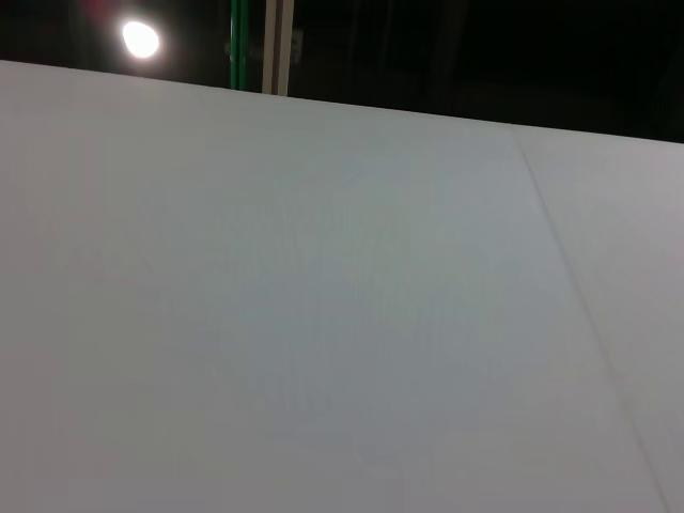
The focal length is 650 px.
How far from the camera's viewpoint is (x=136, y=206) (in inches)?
32.57

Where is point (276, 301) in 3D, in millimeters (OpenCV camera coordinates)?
(-84, 50, 740)

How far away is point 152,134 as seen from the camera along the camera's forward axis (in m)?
0.960

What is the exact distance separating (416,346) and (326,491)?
20.6 centimetres

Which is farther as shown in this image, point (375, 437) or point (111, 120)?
point (111, 120)

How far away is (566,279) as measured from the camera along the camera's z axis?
2.837ft

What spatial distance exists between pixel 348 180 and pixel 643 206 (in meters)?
0.482

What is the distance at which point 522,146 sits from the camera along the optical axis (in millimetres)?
1131

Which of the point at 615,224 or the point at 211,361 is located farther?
the point at 615,224

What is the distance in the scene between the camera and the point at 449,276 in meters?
0.829

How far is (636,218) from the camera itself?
101.3 centimetres

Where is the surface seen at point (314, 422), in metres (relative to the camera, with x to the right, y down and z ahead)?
(-0.033, 0.159, 0.625)

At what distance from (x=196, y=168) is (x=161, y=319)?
293 mm

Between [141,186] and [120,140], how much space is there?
117mm

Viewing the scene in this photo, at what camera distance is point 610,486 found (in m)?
0.628

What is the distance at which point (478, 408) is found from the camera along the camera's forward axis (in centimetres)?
67.1

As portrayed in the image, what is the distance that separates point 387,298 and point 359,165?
0.967 ft

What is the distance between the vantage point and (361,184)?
3.134 feet

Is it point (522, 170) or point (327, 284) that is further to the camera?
point (522, 170)

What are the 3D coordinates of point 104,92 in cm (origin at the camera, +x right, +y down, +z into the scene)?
(-38.6, -26.1, 102.9)

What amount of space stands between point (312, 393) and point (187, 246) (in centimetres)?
25.8
